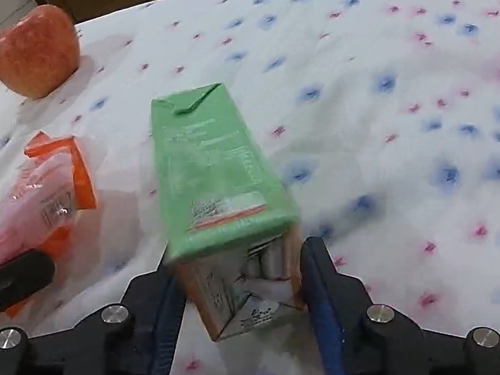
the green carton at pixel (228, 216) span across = 3.5 cm
